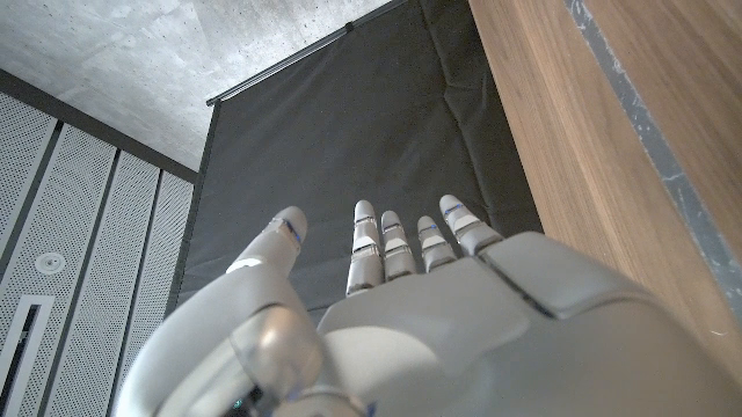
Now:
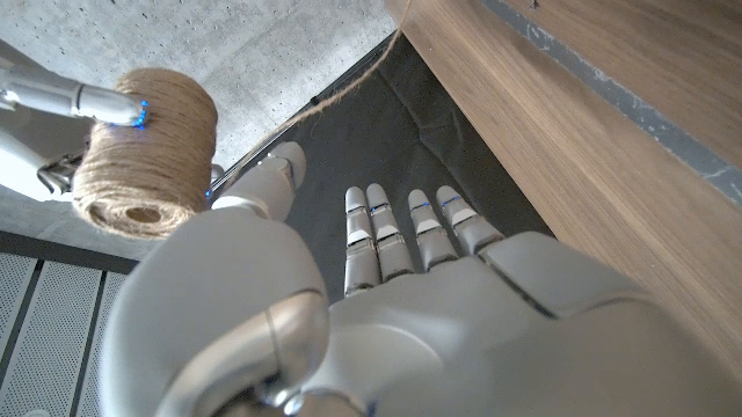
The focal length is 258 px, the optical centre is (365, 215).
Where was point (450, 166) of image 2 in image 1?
[465, 130]
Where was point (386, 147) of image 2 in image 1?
[410, 95]
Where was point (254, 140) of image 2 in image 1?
[280, 54]
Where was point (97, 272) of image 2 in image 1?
[113, 148]
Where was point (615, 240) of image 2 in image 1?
[584, 227]
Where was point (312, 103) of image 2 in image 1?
[346, 29]
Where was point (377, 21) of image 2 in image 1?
out of view
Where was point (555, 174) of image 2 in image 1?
[556, 158]
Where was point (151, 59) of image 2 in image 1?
out of view
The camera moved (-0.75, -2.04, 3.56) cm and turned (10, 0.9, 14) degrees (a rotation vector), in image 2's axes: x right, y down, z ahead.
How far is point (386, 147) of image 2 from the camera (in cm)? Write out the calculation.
Match in image 1: (410, 95)
Lens distortion: small, but non-square pixels can throw off triangulation
Depth ≈ 62.9 cm
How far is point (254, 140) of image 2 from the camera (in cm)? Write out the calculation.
Match in image 1: (280, 54)
Lens distortion: small, but non-square pixels can throw off triangulation
Depth ≈ 99.4 cm
